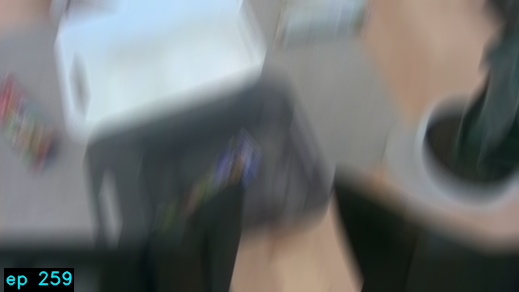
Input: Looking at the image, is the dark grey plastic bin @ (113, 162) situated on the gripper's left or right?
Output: Looks like left.
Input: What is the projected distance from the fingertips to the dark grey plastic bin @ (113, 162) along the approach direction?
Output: 133mm along the approach axis.
